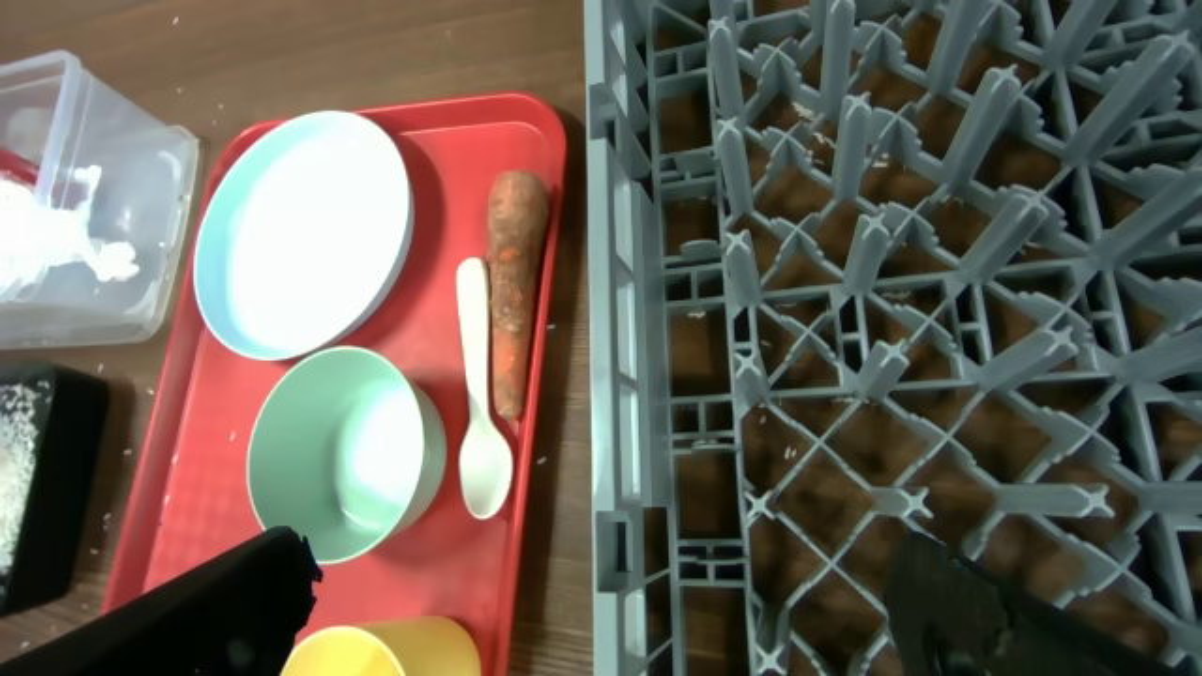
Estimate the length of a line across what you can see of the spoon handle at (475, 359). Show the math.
Real span ≈ 9.9 cm
Edges: (470, 258), (478, 415)
Span in pixels = √((478 − 470)² + (415 − 258)²) = 157 px
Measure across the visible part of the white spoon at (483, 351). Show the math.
Real span ≈ 15.4 cm
Edges: (482, 259), (487, 517)
Span in pixels = √((487 − 482)² + (517 − 259)²) = 258 px
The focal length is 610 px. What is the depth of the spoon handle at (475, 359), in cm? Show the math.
Distance = focal length × real span / span in pixels = 610 × 9.9 / 157 = 38.5 cm
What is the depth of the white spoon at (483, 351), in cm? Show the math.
Distance = focal length × real span / span in pixels = 610 × 15.4 / 258 = 36.4 cm
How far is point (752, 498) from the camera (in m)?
0.297
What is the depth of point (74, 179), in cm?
40.8
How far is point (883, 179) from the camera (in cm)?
32.0
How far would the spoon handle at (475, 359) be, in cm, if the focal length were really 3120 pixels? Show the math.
Distance = focal length × real span / span in pixels = 3120 × 9.9 / 157 = 196.7 cm
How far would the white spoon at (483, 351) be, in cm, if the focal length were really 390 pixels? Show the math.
Distance = focal length × real span / span in pixels = 390 × 15.4 / 258 = 23.3 cm
